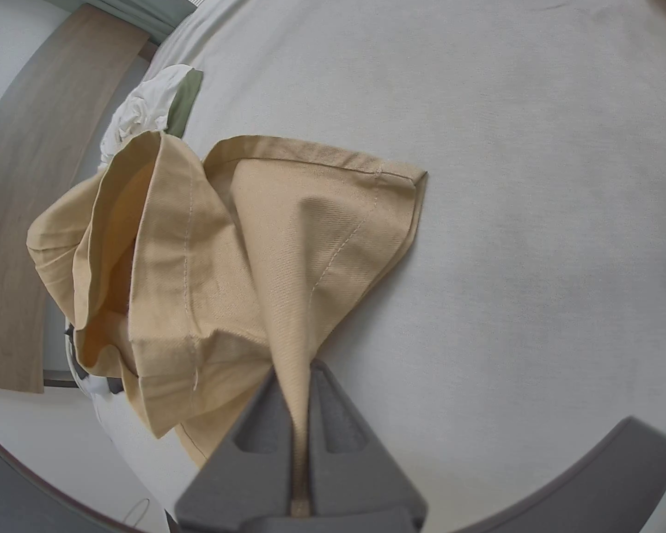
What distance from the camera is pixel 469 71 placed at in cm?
9.7

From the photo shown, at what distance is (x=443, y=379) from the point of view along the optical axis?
92 millimetres

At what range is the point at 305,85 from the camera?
15.3cm

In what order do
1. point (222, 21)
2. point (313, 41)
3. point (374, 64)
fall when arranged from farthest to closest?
point (222, 21)
point (313, 41)
point (374, 64)

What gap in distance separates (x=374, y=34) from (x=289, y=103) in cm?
8.5

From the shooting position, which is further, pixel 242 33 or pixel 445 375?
pixel 242 33

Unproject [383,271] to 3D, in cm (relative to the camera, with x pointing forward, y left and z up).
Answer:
(10.9, -2.3, -0.2)

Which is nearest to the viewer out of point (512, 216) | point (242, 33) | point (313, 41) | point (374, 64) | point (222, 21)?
point (512, 216)

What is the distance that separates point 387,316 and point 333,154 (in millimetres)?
84

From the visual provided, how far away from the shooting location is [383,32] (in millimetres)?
124

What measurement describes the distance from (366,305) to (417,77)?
0.428 feet

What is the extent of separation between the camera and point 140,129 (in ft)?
0.89

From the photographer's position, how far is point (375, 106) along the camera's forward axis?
0.405ft

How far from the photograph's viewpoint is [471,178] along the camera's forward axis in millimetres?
98

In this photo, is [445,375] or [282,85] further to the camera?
[282,85]

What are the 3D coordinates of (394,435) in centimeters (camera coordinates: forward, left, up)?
(9.7, -2.9, -7.6)

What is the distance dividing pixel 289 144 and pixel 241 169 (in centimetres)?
3.2

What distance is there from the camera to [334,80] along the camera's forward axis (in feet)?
0.46

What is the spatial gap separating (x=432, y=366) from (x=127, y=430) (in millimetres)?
388

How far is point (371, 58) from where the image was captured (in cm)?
12.7

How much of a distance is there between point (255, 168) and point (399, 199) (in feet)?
0.26

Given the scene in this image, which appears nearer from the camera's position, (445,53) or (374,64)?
(445,53)

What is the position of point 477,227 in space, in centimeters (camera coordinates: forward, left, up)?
(9.5, -6.3, 1.5)
